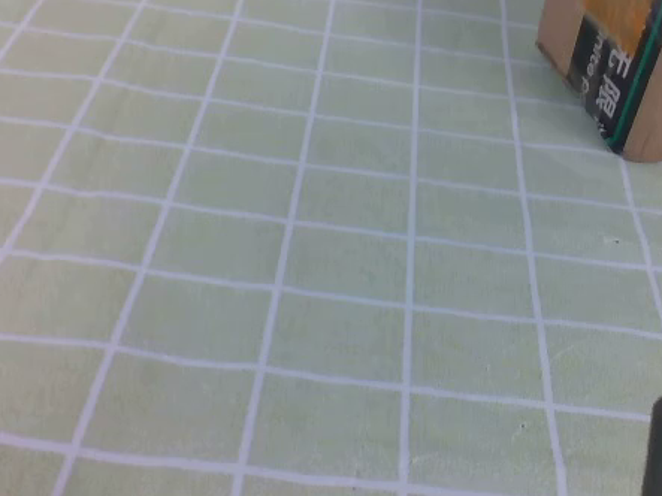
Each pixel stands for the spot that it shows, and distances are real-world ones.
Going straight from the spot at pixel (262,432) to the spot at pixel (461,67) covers 25.3 cm.
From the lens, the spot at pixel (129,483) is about 25.8 cm away.
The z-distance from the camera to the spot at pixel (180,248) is 33.6 cm.
